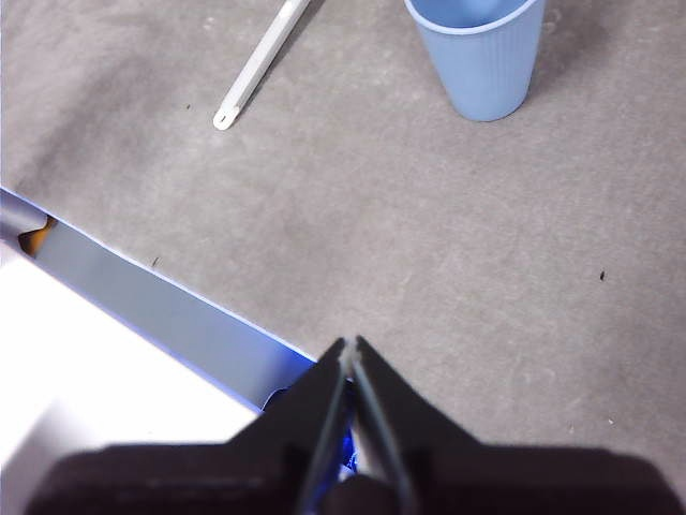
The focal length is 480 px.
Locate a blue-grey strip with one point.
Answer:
(138, 300)

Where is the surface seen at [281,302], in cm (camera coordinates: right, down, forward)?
(-5.4, 3.5, 37.0)

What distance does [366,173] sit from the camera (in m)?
0.383

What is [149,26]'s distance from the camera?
1.762 ft

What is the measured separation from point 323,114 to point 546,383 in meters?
0.274

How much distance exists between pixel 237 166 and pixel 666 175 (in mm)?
326

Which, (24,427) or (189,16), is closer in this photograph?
(24,427)

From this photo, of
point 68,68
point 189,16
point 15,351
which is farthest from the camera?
point 68,68

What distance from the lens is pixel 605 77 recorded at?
1.119 feet

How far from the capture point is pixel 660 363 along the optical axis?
0.275 meters

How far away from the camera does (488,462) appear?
0.056 meters

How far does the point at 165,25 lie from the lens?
52.8 cm

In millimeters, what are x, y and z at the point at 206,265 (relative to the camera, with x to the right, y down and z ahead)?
(-122, 8, 405)

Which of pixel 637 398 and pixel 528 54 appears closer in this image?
pixel 637 398

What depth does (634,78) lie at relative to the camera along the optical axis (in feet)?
1.096

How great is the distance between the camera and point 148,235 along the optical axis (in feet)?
1.435

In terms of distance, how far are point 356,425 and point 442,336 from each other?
0.695ft

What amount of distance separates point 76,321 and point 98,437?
0.107m
